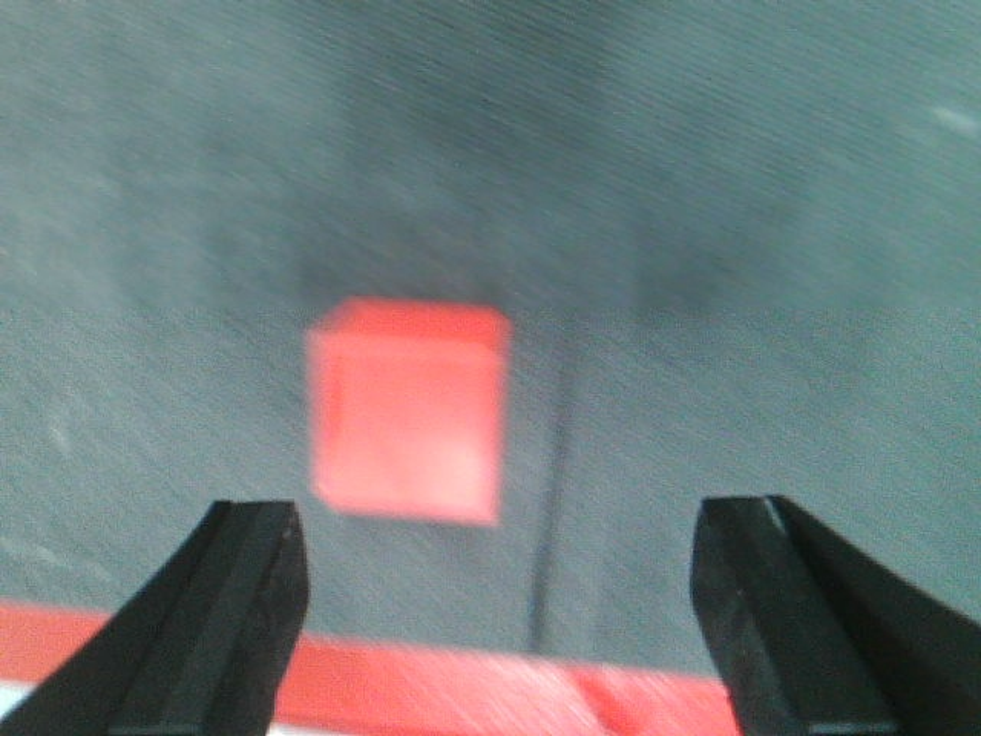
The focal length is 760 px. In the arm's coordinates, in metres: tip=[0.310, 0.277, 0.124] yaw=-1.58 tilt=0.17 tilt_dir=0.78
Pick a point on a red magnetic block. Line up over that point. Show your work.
Red magnetic block: at (406, 376)
Spot straight below the gripper: (503, 468)
Offset right in the image ≈ -0.018 m
Offset up in the image ≈ 0.018 m
Image right, in the arm's axes = (cos(yaw), sin(yaw)) = (cos(-1.58), sin(-1.58)) = (-0.009, -1.000)
Image up, in the arm's axes = (-sin(yaw), cos(yaw)) = (1.000, -0.009)
Move = offset right * image right + offset up * image up = -0.018 * (-0.009, -1.000) + 0.018 * (1.000, -0.009) = (0.018, 0.018) m
Goal = tip + move = (0.310, 0.277) + (0.018, 0.018) = (0.328, 0.295) m
Length of the move = sqrt(0.018^2 + 0.018^2) = 0.025 m
Already lined up (within 0.02 m)? 0.025 >= 0.02, so no
